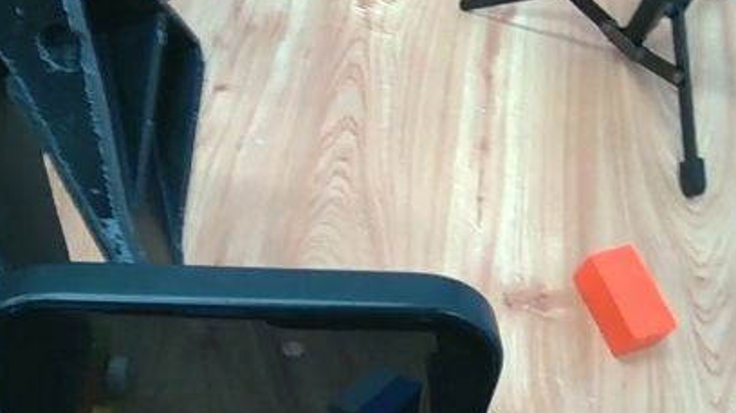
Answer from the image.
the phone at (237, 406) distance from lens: 11.1 centimeters
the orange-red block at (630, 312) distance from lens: 39.0 centimeters
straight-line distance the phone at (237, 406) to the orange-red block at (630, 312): 33.5 centimeters
